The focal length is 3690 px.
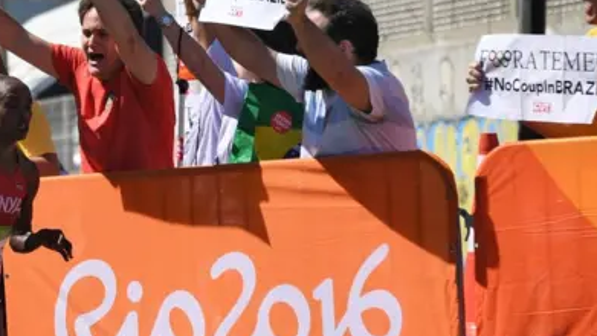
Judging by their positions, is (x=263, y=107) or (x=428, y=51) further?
(x=428, y=51)

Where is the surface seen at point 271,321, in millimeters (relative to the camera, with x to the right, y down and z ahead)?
(-119, 664, 15969)

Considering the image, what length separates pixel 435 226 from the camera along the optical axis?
49.5 ft

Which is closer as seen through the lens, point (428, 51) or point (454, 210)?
point (454, 210)

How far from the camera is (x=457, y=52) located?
1969 inches

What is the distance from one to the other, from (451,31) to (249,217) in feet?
115

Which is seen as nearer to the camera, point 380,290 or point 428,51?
point 380,290

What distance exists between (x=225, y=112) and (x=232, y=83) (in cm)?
21

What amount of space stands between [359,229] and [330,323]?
0.44 metres

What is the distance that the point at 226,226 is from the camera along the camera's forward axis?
16.3 meters

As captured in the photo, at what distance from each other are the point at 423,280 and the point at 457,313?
0.82 ft

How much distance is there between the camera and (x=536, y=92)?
15.2 meters

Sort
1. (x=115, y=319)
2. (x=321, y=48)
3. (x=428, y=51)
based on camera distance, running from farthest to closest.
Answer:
1. (x=428, y=51)
2. (x=115, y=319)
3. (x=321, y=48)

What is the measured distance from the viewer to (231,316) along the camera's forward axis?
16.2m

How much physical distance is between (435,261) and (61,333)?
118 inches

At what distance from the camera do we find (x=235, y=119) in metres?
17.0

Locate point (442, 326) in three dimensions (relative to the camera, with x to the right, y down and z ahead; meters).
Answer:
(0.58, 0.64, 14.99)

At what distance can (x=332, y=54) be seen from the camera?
1444 cm

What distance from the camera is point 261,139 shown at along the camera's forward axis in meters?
17.0

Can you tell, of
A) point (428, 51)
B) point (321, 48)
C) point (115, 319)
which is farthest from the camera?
point (428, 51)

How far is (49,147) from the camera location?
17854 millimetres

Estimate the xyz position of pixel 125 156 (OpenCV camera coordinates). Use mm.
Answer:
(-804, -53, 17206)

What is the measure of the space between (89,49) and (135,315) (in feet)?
4.05
